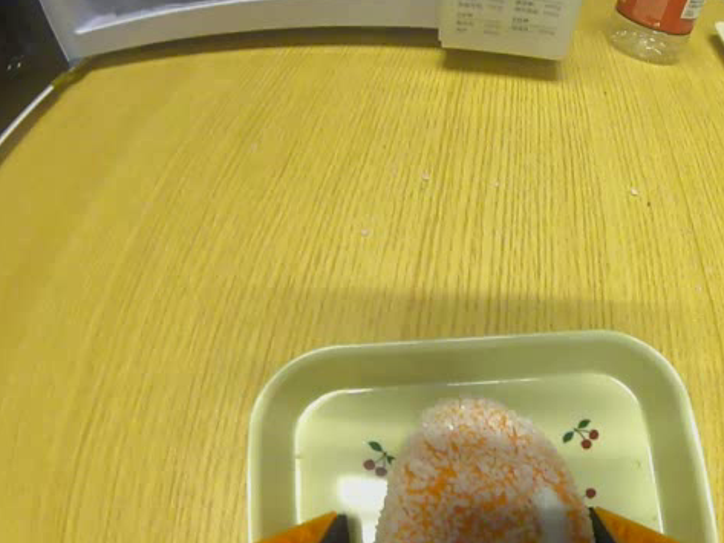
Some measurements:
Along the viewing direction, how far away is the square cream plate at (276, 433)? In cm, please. Approximately 16.2 centimetres.
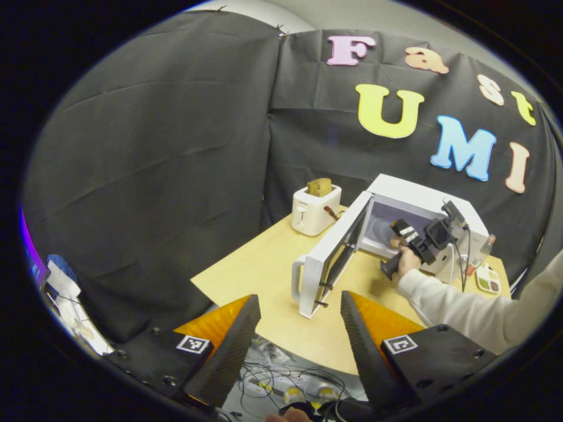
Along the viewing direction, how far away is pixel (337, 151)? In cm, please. Approximately 91.5 centimetres.
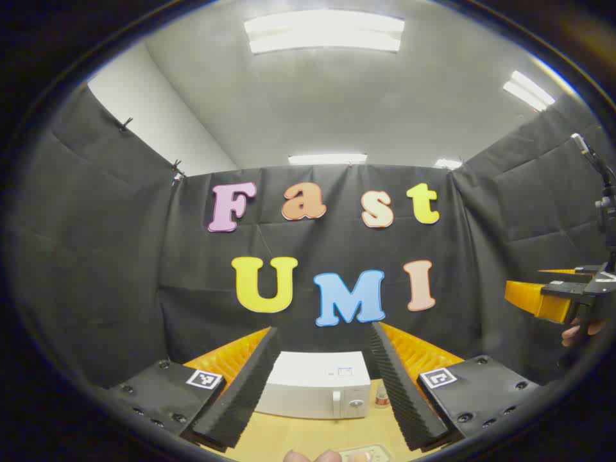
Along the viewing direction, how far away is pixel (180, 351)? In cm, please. Approximately 80.7 centimetres.
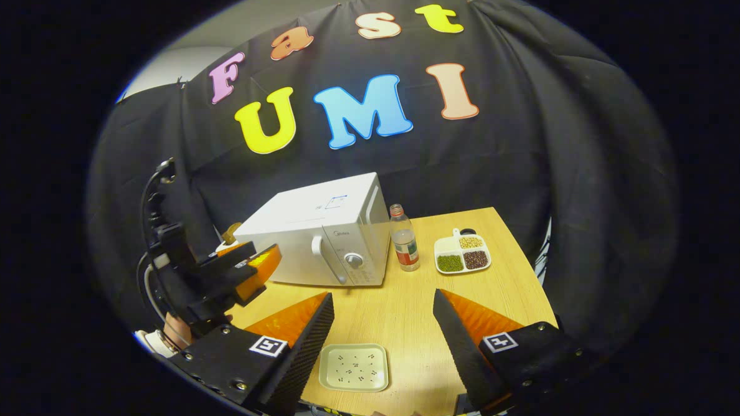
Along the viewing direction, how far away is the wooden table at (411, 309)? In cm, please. Approximately 40.1 centimetres.
